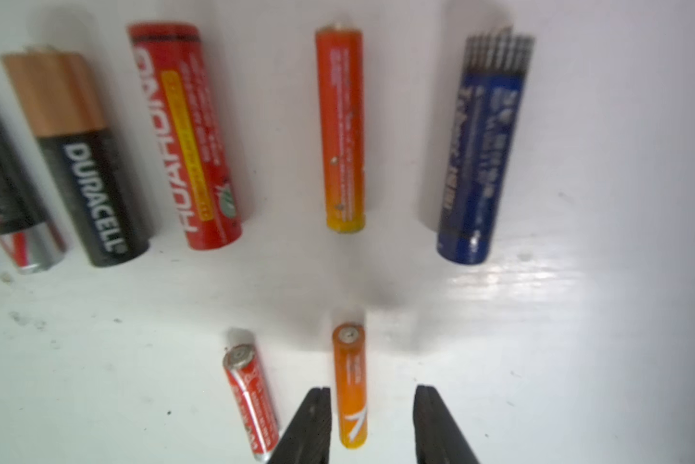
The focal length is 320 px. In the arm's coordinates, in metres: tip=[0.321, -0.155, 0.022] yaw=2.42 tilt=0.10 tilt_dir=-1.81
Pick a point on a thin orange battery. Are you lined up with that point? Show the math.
Thin orange battery: at (350, 385)
Where the gripper would land: (377, 363)
Gap right in the image ≈ -0.008 m
Gap up in the image ≈ 0.001 m
Image right, in the arm's axes = (cos(yaw), sin(yaw)) = (cos(2.42), sin(2.42)) = (-0.751, 0.661)
Image up, in the arm's axes = (-sin(yaw), cos(yaw)) = (-0.661, -0.751)
Move = gap right · image right + gap up · image up = -0.008 · (-0.751, 0.661) + 0.001 · (-0.661, -0.751) = (0.005, -0.006) m
Target = tip + move = (0.321, -0.155) + (0.005, -0.006) = (0.326, -0.161) m
Length of the move = √(0.005² + (-0.006)²) = 0.008 m
Lined up (within 0.02 m)? 0.008 < 0.02, so yes
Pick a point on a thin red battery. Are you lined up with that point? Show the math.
Thin red battery: at (252, 402)
Where the gripper would land: (377, 363)
Gap right in the image ≈ -0.041 m
Gap up in the image ≈ -0.009 m
Image right, in the arm's axes = (cos(yaw), sin(yaw)) = (cos(2.42), sin(2.42)) = (-0.751, 0.661)
Image up, in the arm's axes = (-sin(yaw), cos(yaw)) = (-0.661, -0.751)
Move = gap right · image right + gap up · image up = -0.041 · (-0.751, 0.661) + (-0.009) · (-0.661, -0.751) = (0.037, -0.020) m
Target = tip + move = (0.321, -0.155) + (0.037, -0.020) = (0.358, -0.175) m
Length of the move = √(0.037² + (-0.020)²) = 0.042 m
Lined up (within 0.02 m)? 0.042 ≥ 0.02, so no
